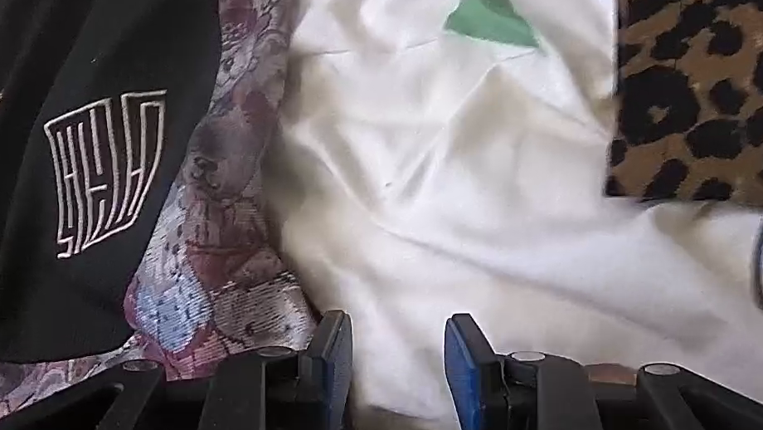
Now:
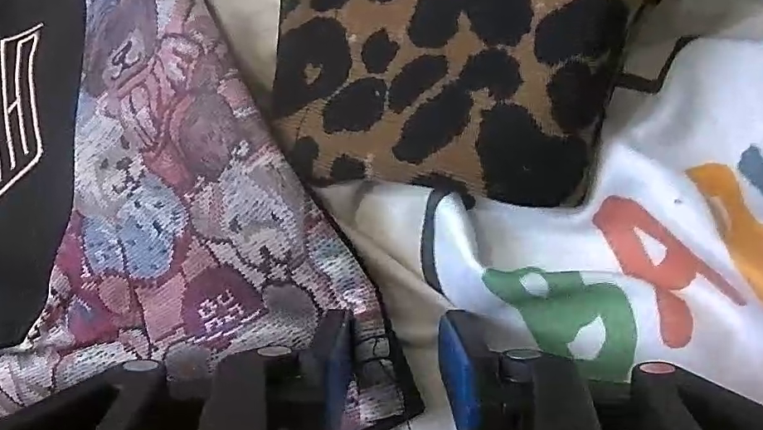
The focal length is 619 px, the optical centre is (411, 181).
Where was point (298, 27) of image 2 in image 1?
[638, 73]
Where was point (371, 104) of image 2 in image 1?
[731, 139]
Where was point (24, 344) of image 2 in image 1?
hidden
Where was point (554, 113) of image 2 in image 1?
out of view
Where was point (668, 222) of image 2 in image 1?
out of view
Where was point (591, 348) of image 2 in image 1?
out of view
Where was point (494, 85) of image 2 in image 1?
out of view
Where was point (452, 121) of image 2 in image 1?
out of view
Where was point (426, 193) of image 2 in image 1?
out of view
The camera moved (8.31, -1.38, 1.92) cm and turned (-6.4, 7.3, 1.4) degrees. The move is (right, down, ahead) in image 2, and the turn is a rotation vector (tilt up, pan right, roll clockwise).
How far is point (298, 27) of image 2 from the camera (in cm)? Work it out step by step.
Same point in image 1: (638, 73)
Lens distortion: too large to triangulate
Estimated depth ≈ 17.6 cm
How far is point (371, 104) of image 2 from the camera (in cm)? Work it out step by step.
Same point in image 1: (731, 139)
Lens distortion: too large to triangulate
Estimated depth ≈ 15.6 cm
